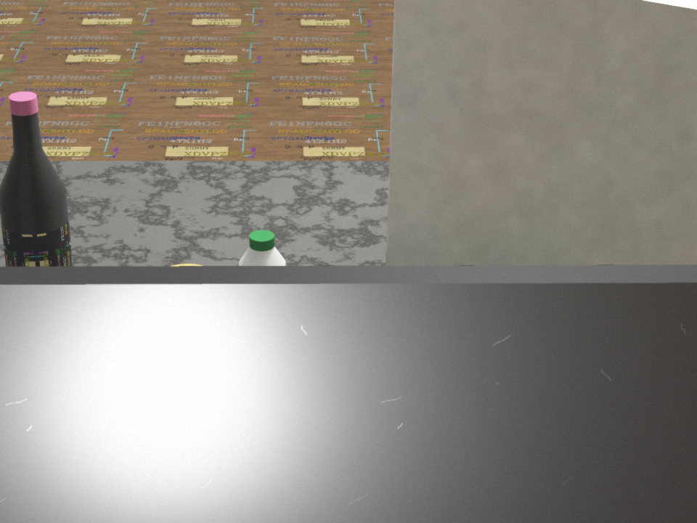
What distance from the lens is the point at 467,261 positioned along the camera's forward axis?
1.58 meters

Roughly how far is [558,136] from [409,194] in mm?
204

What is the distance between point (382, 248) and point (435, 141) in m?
0.36

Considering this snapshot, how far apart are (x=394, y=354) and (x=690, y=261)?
30.59 inches

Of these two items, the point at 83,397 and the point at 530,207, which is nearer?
the point at 83,397

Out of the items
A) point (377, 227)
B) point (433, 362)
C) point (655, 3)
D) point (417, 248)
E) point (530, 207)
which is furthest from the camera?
point (377, 227)

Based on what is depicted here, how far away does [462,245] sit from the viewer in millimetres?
1578

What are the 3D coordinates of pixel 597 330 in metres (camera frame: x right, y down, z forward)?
(0.132, 0.037, 0.739)

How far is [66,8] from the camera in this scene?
5.13 m

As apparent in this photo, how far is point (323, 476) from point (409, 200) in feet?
2.75

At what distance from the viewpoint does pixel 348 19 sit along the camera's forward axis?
16.632 ft

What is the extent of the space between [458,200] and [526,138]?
11.8cm

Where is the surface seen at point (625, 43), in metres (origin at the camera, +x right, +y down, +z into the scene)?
(0.275, -0.217, 1.382)

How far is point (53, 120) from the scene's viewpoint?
13.656ft

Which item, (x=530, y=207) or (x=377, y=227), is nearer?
(x=530, y=207)

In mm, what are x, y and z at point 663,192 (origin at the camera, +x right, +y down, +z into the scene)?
(323, -71, 1426)

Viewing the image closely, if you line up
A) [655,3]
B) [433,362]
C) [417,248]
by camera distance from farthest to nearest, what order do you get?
[417,248], [655,3], [433,362]

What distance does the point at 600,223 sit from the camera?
1.48 meters

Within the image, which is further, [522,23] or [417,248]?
[417,248]

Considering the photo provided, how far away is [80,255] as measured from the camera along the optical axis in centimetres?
184.5

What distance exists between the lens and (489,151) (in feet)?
4.95

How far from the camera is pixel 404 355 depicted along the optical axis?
0.74 m

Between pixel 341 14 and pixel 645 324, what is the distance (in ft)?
14.70
